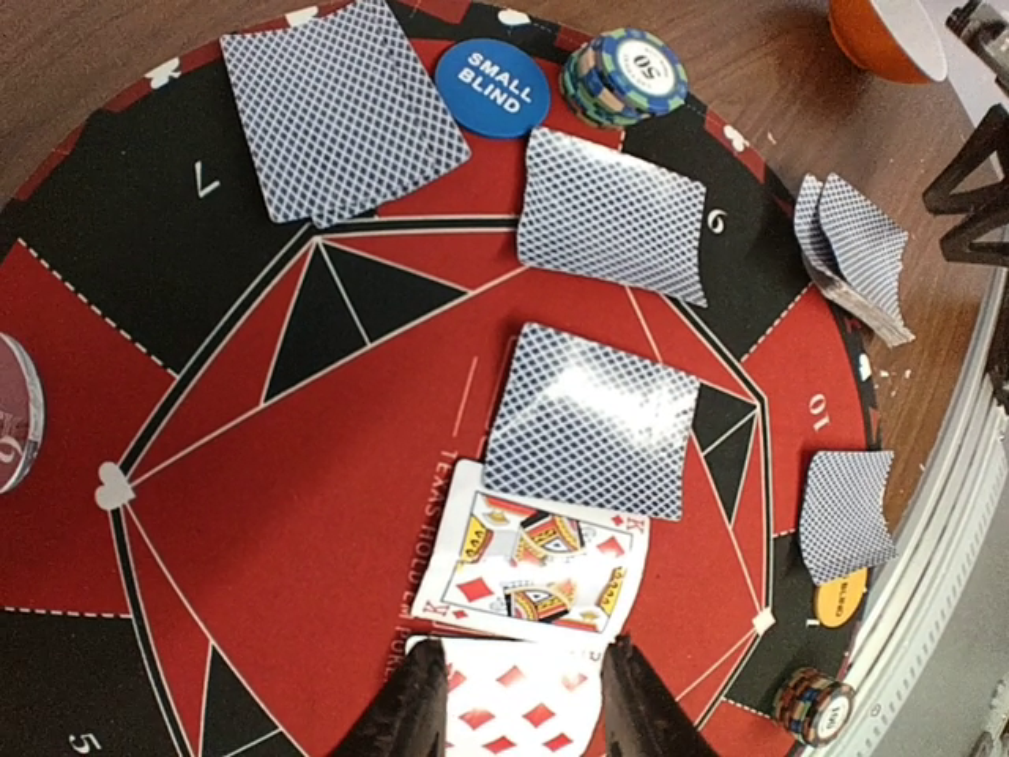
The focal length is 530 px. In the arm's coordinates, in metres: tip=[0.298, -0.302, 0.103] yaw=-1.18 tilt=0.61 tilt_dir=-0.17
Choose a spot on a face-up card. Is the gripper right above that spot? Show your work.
Face-up card: at (527, 568)
Going straight down, the gripper lands at: (441, 565)
Error right in the image ≈ 0.031 m
Error up in the image ≈ -0.003 m
Image right, in the arm's axes = (cos(yaw), sin(yaw)) = (cos(-1.18), sin(-1.18)) = (0.381, -0.925)
Image up, in the arm's axes = (-sin(yaw), cos(yaw)) = (0.925, 0.381)
Move = error right × image right + error up × image up = 0.031 × (0.381, -0.925) + (-0.003) × (0.925, 0.381) = (0.009, -0.030) m
Target = tip + move = (0.298, -0.302) + (0.009, -0.030) = (0.307, -0.332) m
Distance to move = √(0.009² + (-0.030)²) = 0.031 m
Lined up (within 0.02 m)? 0.031 ≥ 0.02, so no
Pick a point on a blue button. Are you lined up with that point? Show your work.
Blue button: at (495, 90)
Going straight down, the gripper lands at: (441, 565)
Error right in the image ≈ 0.018 m
Error up in the image ≈ 0.178 m
Image right, in the arm's axes = (cos(yaw), sin(yaw)) = (cos(-1.18), sin(-1.18)) = (0.381, -0.925)
Image up, in the arm's axes = (-sin(yaw), cos(yaw)) = (0.925, 0.381)
Move = error right × image right + error up × image up = 0.018 × (0.381, -0.925) + 0.178 × (0.925, 0.381) = (0.172, 0.051) m
Target = tip + move = (0.298, -0.302) + (0.172, 0.051) = (0.470, -0.251) m
Distance to move = √(0.172² + 0.051²) = 0.179 m
Lined up (within 0.02 m)? 0.179 ≥ 0.02, so no
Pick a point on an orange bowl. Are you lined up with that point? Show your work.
Orange bowl: at (888, 38)
Going straight down, the gripper lands at: (441, 565)
Error right in the image ≈ 0.268 m
Error up in the image ≈ 0.292 m
Image right, in the arm's axes = (cos(yaw), sin(yaw)) = (cos(-1.18), sin(-1.18)) = (0.381, -0.925)
Image up, in the arm's axes = (-sin(yaw), cos(yaw)) = (0.925, 0.381)
Move = error right × image right + error up × image up = 0.268 × (0.381, -0.925) + 0.292 × (0.925, 0.381) = (0.372, -0.137) m
Target = tip + move = (0.298, -0.302) + (0.372, -0.137) = (0.670, -0.439) m
Distance to move = √(0.372² + (-0.137)²) = 0.396 m
Lined up (within 0.02 m)? 0.396 ≥ 0.02, so no
